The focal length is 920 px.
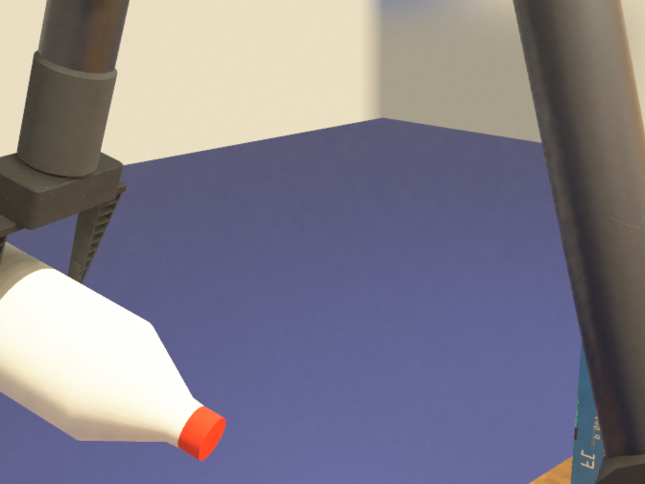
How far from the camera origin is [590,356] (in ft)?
1.47

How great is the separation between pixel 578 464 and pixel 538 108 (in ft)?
1.38

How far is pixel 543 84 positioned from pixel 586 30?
0.098ft

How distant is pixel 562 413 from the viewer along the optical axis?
2465 mm

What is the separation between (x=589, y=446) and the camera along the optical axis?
0.74m

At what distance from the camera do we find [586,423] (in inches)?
29.12

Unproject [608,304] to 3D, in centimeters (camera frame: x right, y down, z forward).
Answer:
(13.2, 2.9, 43.0)

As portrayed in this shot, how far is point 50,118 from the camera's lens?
0.54 metres

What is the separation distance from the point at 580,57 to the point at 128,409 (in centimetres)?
33.9

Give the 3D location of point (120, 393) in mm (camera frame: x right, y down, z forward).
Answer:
(-125, 93, 567)

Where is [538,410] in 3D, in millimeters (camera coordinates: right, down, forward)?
(578, 450, 2481)

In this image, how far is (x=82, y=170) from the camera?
1.836ft

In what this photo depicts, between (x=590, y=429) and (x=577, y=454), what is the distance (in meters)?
0.03

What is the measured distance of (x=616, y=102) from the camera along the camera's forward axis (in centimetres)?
40.9

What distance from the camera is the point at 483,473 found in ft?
7.17

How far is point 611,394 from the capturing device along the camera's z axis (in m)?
0.44

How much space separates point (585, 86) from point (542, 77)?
2.0 centimetres
